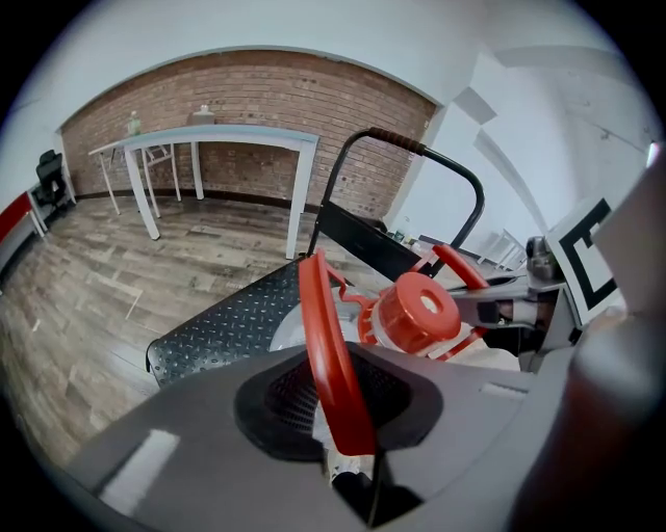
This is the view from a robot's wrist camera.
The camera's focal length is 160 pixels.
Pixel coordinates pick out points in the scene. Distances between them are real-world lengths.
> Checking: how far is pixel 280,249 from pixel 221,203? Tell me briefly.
Going straight from pixel 280,249 to pixel 221,203 covers 3.0 ft.
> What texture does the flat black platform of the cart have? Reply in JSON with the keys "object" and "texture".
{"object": "black cart platform", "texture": "raised bumps"}
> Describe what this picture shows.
A fisheye view from a gripper shows its red and grey parts close up, with a red-capped clear container and a black cart behind them in a room with a wood-look floor, a white table and a brick wall.
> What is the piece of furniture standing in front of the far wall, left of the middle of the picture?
It is a long white table.
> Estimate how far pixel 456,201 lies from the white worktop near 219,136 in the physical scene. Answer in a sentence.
Going straight from the white worktop near 219,136 to pixel 456,201 covers 7.2 ft.
